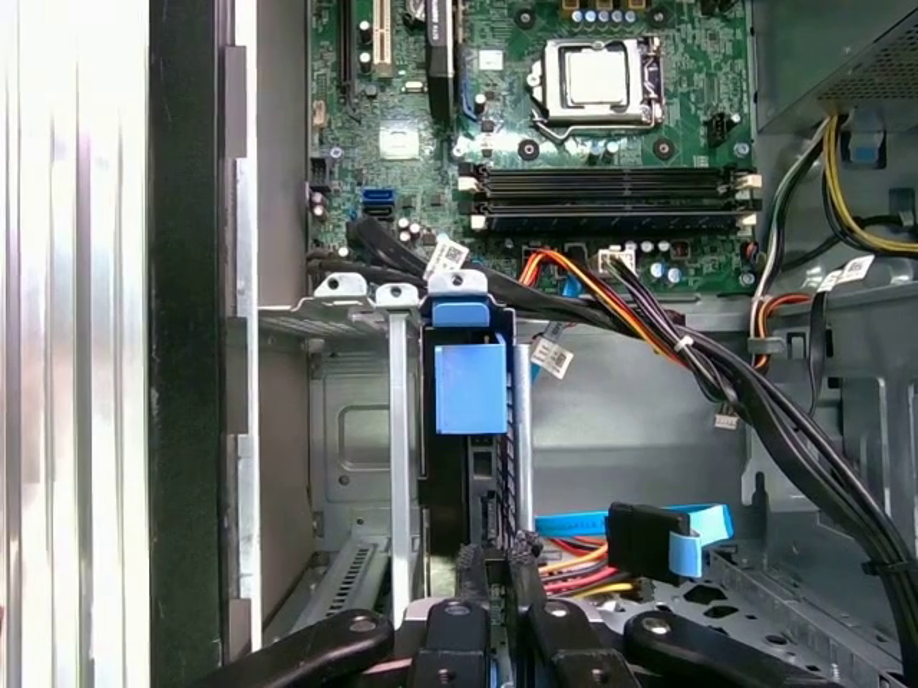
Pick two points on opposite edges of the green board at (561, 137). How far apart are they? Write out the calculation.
Physical span ~ 24.3 cm
Edges: (311, 137), (750, 137)
Span in the image = 750 - 311 = 439 px
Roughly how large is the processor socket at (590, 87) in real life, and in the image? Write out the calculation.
Physical span ~ 7.4 cm
Edges: (530, 92), (662, 82)
Span in the image = sqrt((662 - 530)**2 + (92 - 82)**2) = 132 px
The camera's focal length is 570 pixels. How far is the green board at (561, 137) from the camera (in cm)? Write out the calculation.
Depth = focal length * physical span / span in the image = 570 * 24.3 / 439 = 31.6 cm
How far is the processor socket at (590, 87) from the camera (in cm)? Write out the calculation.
Depth = focal length * physical span / span in the image = 570 * 7.4 / 132 = 32.0 cm
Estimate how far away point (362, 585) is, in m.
0.243
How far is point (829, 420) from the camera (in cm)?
31.2
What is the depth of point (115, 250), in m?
0.322
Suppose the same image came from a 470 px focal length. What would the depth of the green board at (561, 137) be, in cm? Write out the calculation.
Depth = focal length * physical span / span in the image = 470 * 24.3 / 439 = 26.0 cm
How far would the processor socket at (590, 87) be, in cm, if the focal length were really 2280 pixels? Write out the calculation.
Depth = focal length * physical span / span in the image = 2280 * 7.4 / 132 = 127.8 cm
